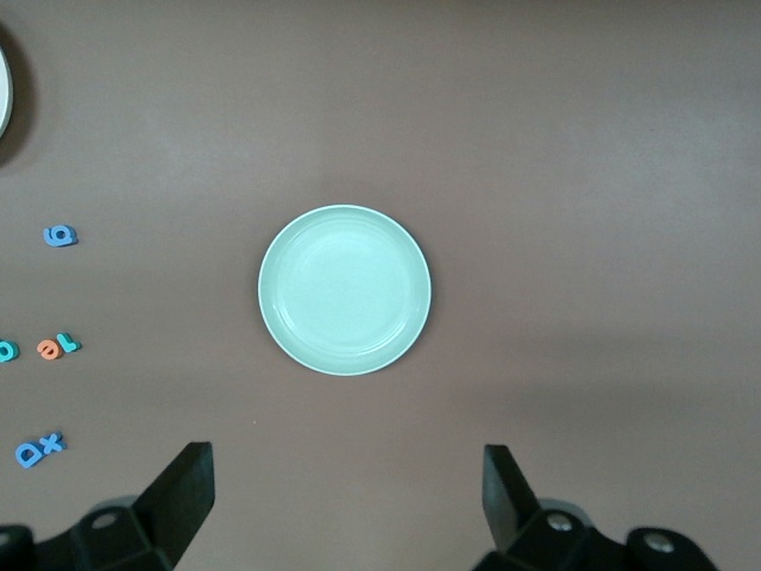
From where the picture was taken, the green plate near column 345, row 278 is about 54.4 cm away.
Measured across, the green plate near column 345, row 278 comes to 19.7 cm.
